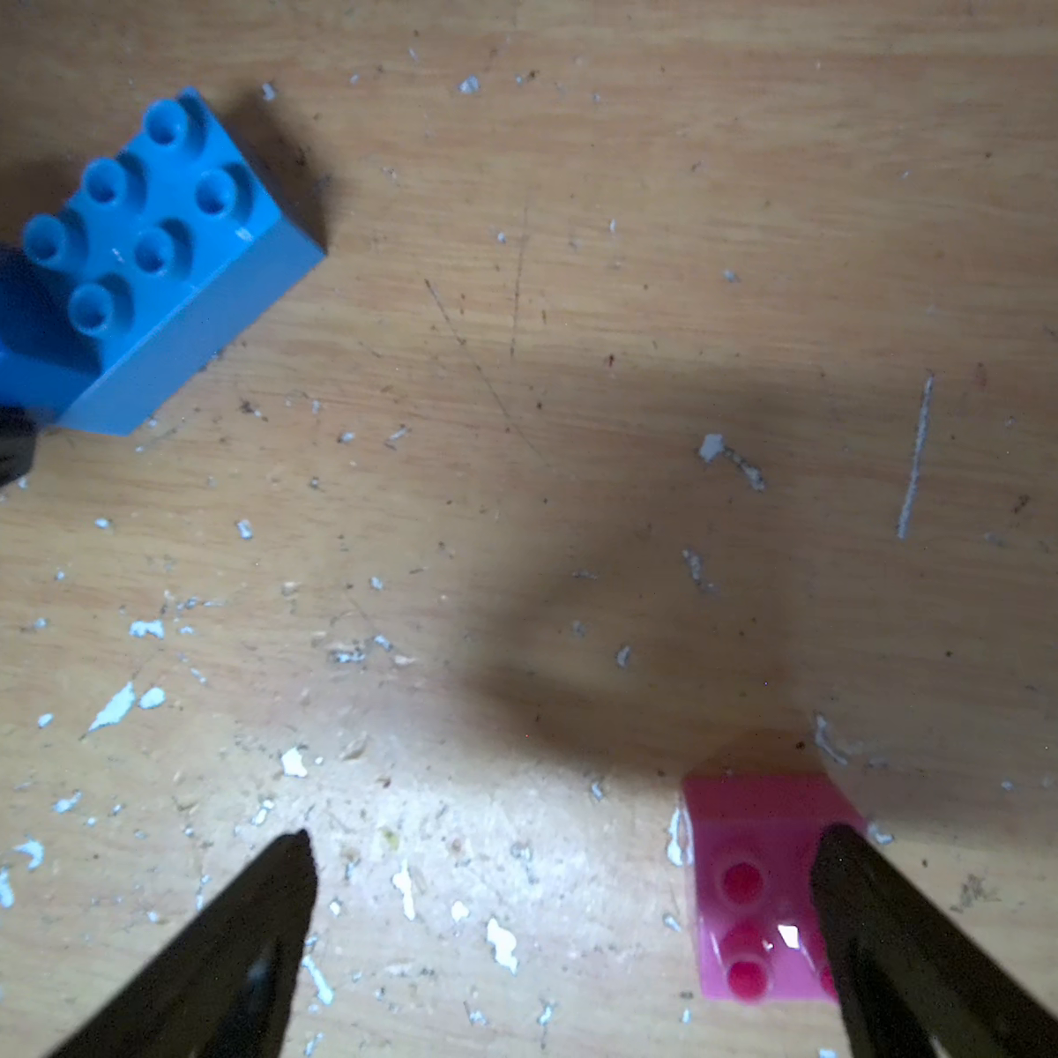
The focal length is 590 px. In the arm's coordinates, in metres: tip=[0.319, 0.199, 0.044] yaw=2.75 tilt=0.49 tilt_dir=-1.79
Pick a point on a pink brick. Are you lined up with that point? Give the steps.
Pink brick: at (763, 878)
Spot straight below the gripper: (563, 772)
Gap right in the picture: about 0.036 m
Gap up in the picture: about -0.007 m
Picture right, in the arm's axes = (cos(yaw), sin(yaw)) = (cos(2.75), sin(2.75)) = (-0.924, 0.382)
Picture up, in the arm's axes = (-sin(yaw), cos(yaw)) = (-0.382, -0.924)
Move = gap right * picture right + gap up * picture up = 0.036 * (-0.924, 0.382) + (-0.007) * (-0.382, -0.924) = (-0.031, 0.020) m
New position = tip + move = (0.319, 0.199) + (-0.031, 0.020) = (0.288, 0.219) m
Length of the move = sqrt((-0.031)^2 + 0.020^2) = 0.037 m
Lined up (within 0.02 m)? 0.037 >= 0.02, so no
